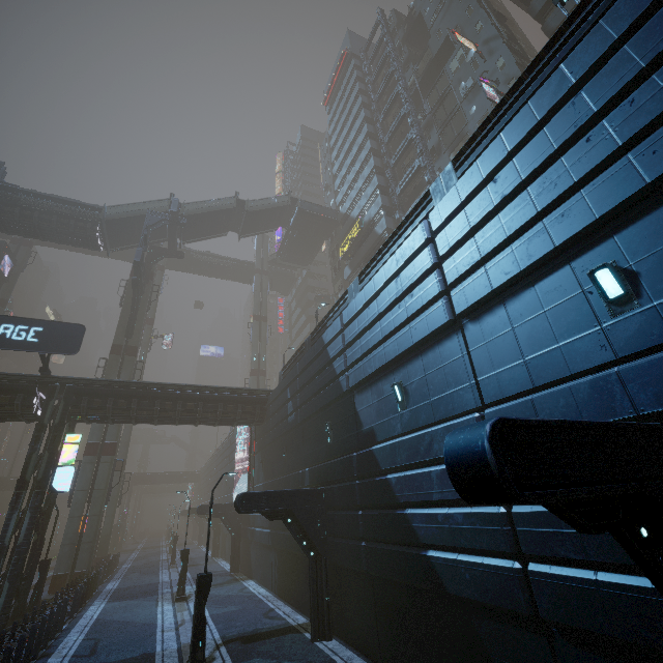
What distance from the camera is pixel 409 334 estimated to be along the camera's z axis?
33.1 ft

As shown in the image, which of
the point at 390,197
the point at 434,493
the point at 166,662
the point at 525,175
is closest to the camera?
the point at 525,175

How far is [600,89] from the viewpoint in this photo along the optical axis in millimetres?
5926

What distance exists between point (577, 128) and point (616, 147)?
98 centimetres

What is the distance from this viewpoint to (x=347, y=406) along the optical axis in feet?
44.7

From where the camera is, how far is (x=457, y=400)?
830cm

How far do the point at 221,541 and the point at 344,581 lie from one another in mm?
31323

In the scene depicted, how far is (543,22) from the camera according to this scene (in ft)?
81.6

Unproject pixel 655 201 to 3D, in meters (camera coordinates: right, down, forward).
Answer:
(5.04, -2.02, 5.16)

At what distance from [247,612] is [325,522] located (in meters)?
7.13

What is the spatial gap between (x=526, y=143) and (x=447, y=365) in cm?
540

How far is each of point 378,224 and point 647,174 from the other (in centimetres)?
2895

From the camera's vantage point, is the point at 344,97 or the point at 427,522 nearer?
the point at 427,522

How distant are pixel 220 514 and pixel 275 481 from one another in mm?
10563

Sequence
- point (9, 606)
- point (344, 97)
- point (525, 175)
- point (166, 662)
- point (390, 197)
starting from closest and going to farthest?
point (525, 175) < point (166, 662) < point (9, 606) < point (390, 197) < point (344, 97)

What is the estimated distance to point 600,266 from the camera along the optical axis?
5.60m

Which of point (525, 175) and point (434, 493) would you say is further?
point (434, 493)

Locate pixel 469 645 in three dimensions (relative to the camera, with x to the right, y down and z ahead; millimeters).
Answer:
(2955, 6717, 7082)

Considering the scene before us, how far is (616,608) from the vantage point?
188 inches

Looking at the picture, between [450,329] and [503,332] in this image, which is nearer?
[503,332]

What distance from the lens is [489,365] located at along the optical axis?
7562mm

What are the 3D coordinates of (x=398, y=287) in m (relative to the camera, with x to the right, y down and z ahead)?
(2.21, -1.46, 10.98)

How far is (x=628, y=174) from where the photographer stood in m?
5.36
